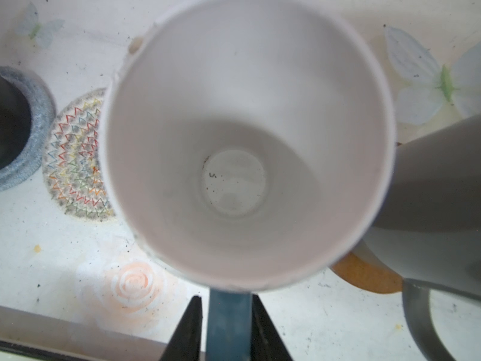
Aiming the tool tip at the grey mug seen at (453,187) without moving forward requires 8.3 centimetres to the right and 5.6 centimetres up.
